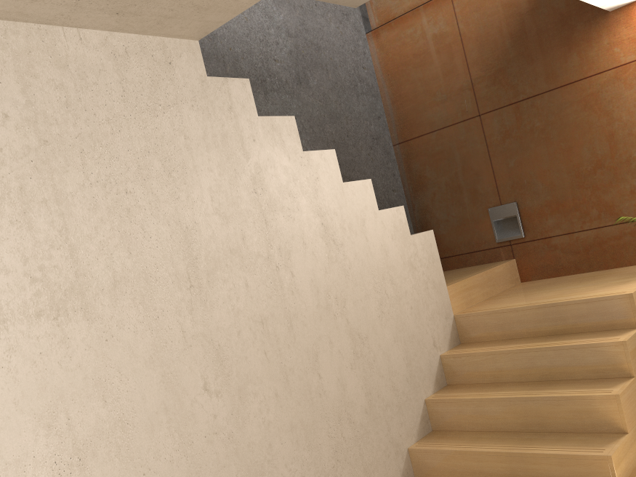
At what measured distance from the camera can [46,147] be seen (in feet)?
7.34

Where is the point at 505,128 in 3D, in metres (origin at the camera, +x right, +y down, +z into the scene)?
(1.33, -0.78, 4.59)

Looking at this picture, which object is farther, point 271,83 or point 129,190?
point 271,83

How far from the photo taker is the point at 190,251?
8.52ft

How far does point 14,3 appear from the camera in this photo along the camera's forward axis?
83.3 inches

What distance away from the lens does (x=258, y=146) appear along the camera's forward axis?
2.98 meters

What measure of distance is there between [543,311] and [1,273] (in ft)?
8.95

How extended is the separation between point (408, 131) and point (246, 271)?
2.73 metres

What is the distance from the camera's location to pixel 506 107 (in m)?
4.57

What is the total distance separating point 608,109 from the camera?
4123 mm

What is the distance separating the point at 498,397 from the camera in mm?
3257

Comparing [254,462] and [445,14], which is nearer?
[254,462]

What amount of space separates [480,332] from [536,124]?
1.57 metres

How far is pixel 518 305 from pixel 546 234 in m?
1.01

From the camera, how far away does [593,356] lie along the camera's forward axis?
3.16 m

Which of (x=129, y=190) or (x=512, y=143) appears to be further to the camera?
(x=512, y=143)

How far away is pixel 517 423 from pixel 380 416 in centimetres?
68

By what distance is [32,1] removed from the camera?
2135mm

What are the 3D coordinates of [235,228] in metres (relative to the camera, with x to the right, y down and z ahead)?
(-0.36, -0.04, 2.79)

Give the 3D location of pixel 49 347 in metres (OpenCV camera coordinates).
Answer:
(-0.88, 0.36, 2.11)

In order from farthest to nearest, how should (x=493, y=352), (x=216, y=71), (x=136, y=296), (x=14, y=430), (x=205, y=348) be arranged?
(x=216, y=71), (x=493, y=352), (x=205, y=348), (x=136, y=296), (x=14, y=430)

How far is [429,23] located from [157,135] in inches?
117

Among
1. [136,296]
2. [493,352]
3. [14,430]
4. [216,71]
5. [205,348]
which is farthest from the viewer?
[216,71]
